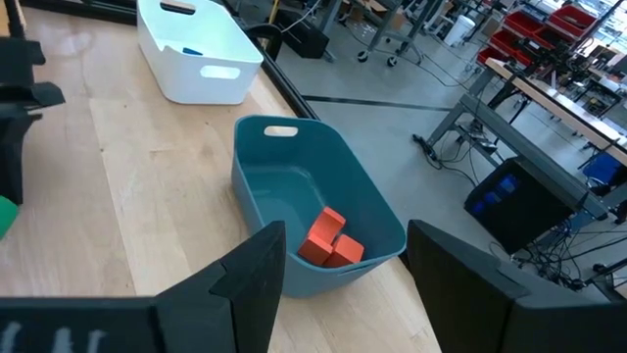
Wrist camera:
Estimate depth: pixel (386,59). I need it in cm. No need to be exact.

394 cm

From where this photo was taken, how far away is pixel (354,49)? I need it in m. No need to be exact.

3.70 m

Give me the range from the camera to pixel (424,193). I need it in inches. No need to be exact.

86 in

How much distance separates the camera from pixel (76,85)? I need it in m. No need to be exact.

0.38 m

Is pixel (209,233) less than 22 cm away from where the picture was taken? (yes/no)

no

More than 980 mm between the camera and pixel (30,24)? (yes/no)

no

